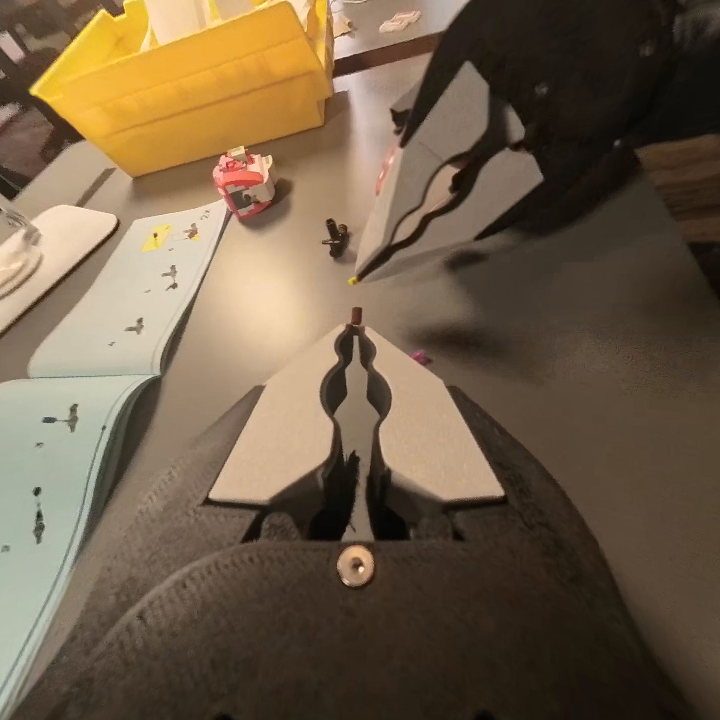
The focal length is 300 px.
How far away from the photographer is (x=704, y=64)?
134 millimetres

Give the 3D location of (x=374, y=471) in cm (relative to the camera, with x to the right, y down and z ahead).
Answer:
(0.7, 5.6, 15.1)

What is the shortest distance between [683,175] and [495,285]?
1.398 metres

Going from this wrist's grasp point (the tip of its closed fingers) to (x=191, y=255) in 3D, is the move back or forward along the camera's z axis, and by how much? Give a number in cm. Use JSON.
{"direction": "forward", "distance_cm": 12.7}

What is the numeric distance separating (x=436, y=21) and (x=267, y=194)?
14.39 inches

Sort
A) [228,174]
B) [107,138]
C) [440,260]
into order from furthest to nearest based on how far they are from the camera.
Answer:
[107,138] → [228,174] → [440,260]

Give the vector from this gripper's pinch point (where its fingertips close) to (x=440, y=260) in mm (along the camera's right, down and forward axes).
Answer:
(56, -55, 60)

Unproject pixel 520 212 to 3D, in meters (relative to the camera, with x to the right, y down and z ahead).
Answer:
(0.082, -0.075, 0.154)

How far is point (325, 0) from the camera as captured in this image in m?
0.376

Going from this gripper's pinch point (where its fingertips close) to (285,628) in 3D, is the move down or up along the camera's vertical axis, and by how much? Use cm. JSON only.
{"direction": "down", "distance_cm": 5.4}

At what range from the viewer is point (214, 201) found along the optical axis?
1.050ft

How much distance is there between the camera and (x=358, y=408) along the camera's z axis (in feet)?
0.562

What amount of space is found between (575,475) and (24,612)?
0.913 feet

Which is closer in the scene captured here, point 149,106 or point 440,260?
point 440,260

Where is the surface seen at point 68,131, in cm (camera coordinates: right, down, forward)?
(-179.5, -141.1, 186.2)

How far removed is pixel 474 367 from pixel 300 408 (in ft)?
0.378

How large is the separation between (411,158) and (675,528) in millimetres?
191

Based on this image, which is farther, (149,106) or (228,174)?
(149,106)

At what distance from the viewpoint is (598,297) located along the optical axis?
0.565 feet

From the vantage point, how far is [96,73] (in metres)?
0.289

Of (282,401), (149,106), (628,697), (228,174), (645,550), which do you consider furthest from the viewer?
(149,106)

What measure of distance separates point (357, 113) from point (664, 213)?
0.314m

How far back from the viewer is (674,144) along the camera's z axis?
107.9 cm

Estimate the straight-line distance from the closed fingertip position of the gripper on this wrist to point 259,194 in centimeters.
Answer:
20.6

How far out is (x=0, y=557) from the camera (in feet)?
0.559

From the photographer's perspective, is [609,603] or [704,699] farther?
[704,699]

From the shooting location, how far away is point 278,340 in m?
0.209
